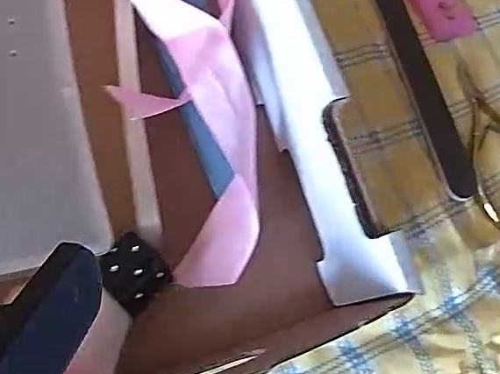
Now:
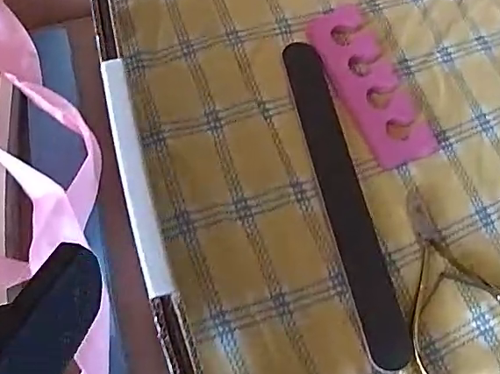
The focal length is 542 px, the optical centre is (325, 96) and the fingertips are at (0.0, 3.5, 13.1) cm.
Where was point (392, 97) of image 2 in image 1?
out of view
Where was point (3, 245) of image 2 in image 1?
[137, 82]
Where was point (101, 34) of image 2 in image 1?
out of view
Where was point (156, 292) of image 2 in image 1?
[337, 97]
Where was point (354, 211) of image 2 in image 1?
[423, 70]
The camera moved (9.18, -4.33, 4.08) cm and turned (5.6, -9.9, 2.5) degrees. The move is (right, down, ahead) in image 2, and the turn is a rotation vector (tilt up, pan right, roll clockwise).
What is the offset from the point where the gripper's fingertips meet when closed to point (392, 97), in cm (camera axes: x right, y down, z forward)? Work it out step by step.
Match in image 1: out of view, so can't triangulate
Depth ≈ 28.8 cm
Right of the camera = (x − centre x) × depth / focal length = (392 − 325) × 28.8 / 542 = 3.6 cm
Down from the camera = (y − centre y) × depth / focal length = (97 − 96) × 28.8 / 542 = 0.1 cm
From the fingertips = (right, down, depth) − fingertips = (3.6, 0.1, 28.8) − (0.0, 3.5, 13.1) = (3.6, -3.4, 15.7) cm
Between the fingers? no
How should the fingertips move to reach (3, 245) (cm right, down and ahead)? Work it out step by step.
Match in image 1: (137, 82)
Lens distortion: too large to triangulate
Depth ≈ 18.9 cm
Right of the camera ≈ -13.3 cm
Down from the camera ≈ 6.2 cm
From the fingertips = (right, down, depth) − fingertips = (-13.3, 6.2, 18.9) − (0.0, 3.5, 13.1) = (-13.3, 2.7, 5.8) cm
Between the fingers? no
